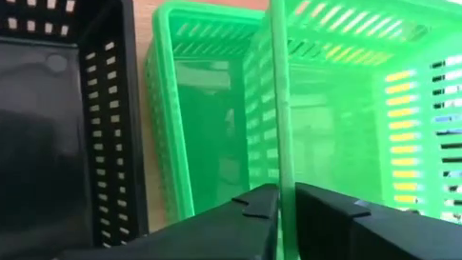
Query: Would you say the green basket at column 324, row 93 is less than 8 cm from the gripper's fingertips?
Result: No.
